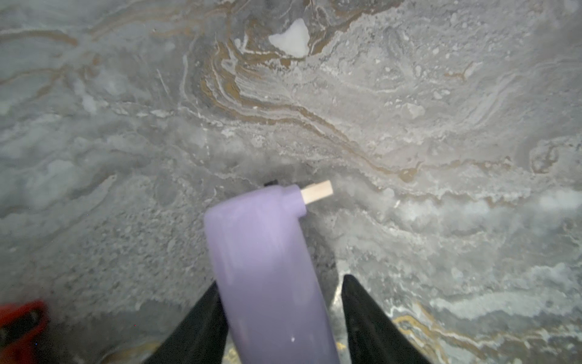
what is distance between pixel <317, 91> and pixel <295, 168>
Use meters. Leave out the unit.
0.037
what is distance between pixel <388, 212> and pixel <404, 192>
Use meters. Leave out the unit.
0.012
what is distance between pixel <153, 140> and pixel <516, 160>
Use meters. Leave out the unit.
0.183
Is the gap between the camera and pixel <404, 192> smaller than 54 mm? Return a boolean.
false
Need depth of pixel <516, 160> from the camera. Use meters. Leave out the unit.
0.108
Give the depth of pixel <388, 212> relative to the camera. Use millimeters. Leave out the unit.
101
